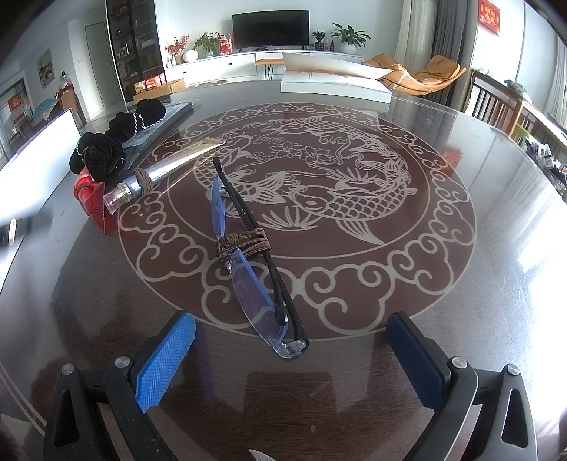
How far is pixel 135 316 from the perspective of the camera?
0.11m

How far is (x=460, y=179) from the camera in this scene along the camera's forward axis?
0.20m

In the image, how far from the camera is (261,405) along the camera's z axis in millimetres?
86

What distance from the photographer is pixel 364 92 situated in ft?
1.15

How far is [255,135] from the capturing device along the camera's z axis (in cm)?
25.0

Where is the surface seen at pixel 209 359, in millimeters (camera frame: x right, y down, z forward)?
(-39, 66, 101)

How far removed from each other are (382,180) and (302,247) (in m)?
0.11

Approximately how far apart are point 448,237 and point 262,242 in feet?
0.48

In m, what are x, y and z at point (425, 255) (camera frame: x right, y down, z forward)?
(0.101, 0.016, 0.139)

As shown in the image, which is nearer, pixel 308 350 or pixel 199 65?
pixel 308 350

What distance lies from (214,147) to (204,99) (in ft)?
0.78

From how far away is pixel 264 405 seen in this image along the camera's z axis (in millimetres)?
86

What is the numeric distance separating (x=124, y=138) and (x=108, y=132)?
0.094 ft

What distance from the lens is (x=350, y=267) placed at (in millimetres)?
135

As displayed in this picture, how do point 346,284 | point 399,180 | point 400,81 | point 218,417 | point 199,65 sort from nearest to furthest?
1. point 218,417
2. point 346,284
3. point 399,180
4. point 400,81
5. point 199,65

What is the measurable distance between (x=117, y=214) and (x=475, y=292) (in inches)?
12.07

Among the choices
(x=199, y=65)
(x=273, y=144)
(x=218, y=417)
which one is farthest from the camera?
(x=199, y=65)

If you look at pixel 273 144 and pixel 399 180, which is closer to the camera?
pixel 399 180

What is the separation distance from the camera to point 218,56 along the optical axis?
6.770ft

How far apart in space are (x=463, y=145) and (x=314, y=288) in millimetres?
357

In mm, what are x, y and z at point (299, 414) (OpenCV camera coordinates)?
(7, 87, 82)

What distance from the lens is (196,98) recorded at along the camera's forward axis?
0.40 metres

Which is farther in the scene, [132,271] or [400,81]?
[400,81]
